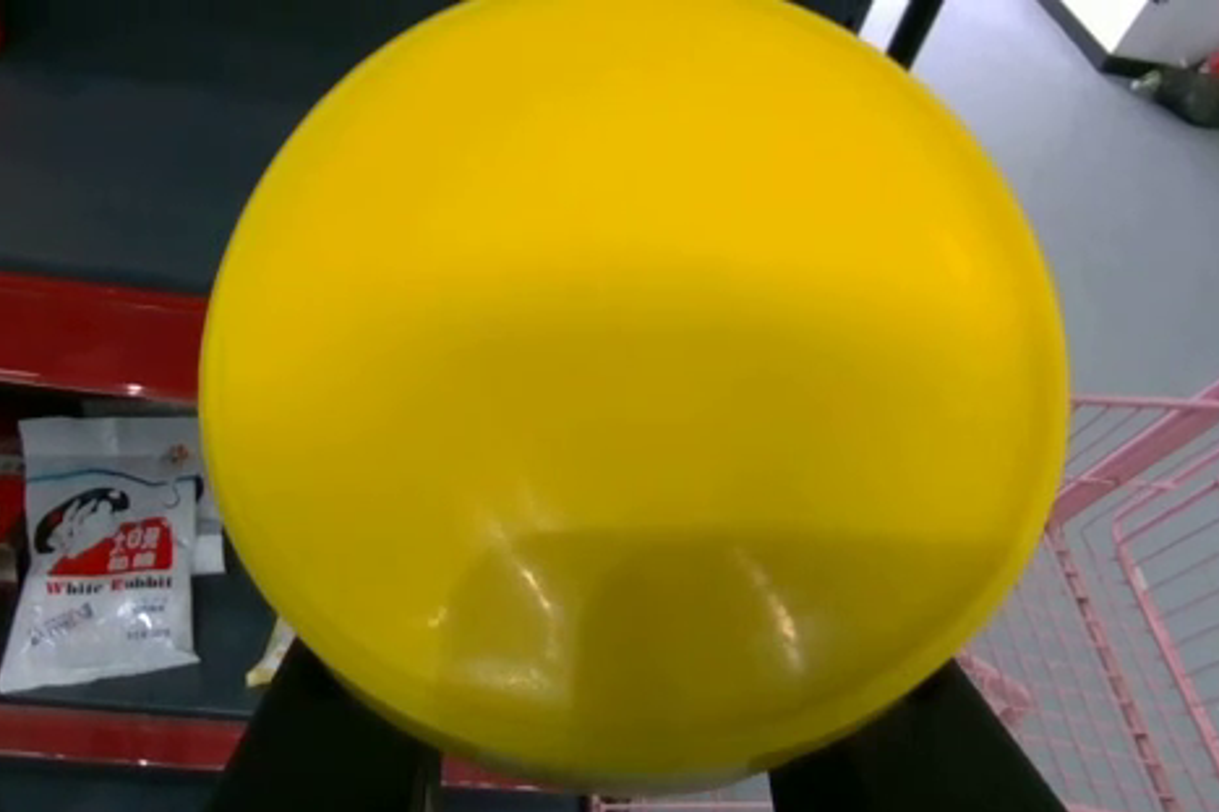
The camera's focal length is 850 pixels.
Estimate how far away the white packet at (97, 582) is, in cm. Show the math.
Physical span ≈ 20.9 cm
Edges: (97, 421), (97, 677)
Span in pixels = 677 - 421 = 256 px
Distance from the camera = focal length * physical span / span in pixels = 850 * 20.9 / 256 = 69.4 cm
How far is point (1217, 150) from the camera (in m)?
2.72
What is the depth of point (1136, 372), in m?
2.10
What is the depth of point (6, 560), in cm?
65.6
